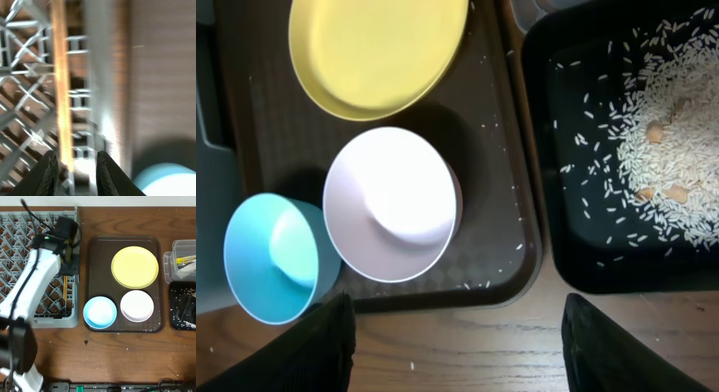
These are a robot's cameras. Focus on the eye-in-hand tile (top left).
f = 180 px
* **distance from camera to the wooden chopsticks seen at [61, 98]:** 20.1 centimeters
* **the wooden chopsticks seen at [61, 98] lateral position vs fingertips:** left: 1.3 centimeters
